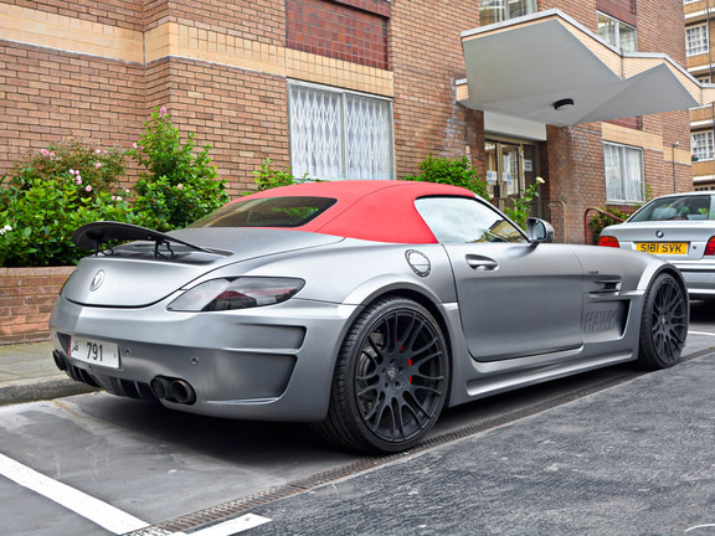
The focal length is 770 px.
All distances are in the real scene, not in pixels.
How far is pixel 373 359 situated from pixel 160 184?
17.2 feet

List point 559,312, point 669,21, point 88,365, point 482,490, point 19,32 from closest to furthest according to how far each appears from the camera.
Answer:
point 482,490 → point 88,365 → point 559,312 → point 19,32 → point 669,21

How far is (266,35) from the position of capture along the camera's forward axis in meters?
10.4

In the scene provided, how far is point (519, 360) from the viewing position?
4.40m

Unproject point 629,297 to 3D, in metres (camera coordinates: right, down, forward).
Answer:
(1.92, 0.21, 5.41)

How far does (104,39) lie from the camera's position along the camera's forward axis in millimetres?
9333

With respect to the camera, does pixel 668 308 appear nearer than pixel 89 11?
Yes

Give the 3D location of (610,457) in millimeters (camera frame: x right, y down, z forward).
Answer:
(1153, 864, 3502)

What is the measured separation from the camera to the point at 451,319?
13.1ft

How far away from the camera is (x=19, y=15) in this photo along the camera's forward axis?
858 centimetres

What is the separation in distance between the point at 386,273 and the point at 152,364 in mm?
1169

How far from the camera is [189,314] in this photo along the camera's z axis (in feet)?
10.9

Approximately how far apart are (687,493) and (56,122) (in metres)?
7.93

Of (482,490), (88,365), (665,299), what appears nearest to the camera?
(482,490)

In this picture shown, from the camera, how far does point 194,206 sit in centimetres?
842

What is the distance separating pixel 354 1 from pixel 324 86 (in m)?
1.56

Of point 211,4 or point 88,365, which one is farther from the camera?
point 211,4

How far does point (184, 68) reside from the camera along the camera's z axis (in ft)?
30.9

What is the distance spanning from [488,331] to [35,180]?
528 centimetres

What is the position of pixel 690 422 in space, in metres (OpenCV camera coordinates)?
(1.77, 0.82, 4.06)

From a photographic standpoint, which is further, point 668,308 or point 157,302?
point 668,308

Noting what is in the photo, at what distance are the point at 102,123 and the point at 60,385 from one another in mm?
5124

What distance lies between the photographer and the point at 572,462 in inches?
136
